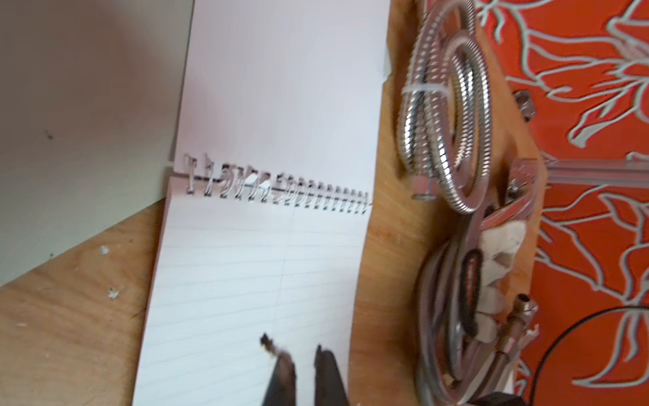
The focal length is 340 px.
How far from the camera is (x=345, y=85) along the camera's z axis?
23.3 centimetres

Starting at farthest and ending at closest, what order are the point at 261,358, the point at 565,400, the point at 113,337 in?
the point at 565,400
the point at 261,358
the point at 113,337

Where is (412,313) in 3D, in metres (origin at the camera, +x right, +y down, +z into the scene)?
(0.082, 0.098, 0.341)

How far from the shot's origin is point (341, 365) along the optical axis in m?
0.259

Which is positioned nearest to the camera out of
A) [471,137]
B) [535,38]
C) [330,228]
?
[330,228]

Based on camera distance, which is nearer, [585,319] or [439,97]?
[439,97]

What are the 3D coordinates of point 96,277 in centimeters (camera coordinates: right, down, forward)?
(-9.3, 2.8, 12.9)

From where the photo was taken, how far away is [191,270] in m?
0.159

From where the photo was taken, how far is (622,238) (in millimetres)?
678

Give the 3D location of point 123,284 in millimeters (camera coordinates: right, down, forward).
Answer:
(-86, 33, 138)

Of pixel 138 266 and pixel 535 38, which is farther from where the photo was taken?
pixel 535 38

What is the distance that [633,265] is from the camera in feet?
2.155

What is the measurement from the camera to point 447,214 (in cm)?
38.3

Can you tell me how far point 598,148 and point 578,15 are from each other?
0.318 meters

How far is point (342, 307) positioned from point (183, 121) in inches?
6.66

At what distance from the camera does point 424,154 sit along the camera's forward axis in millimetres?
277

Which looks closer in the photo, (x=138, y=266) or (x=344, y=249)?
(x=138, y=266)

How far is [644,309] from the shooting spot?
0.631 meters

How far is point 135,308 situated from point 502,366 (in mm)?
451

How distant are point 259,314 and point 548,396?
0.691 m

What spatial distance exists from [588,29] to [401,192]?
1.058 ft

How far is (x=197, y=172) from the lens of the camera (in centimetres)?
15.6

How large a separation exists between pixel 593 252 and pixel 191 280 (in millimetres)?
780
